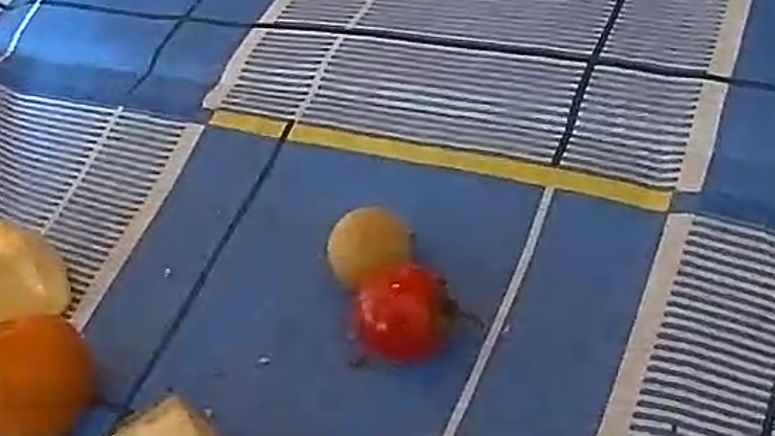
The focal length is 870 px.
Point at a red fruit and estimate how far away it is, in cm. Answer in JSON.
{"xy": [403, 313], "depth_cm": 22.1}
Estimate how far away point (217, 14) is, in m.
0.336
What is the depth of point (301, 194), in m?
0.275
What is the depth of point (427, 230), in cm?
25.5
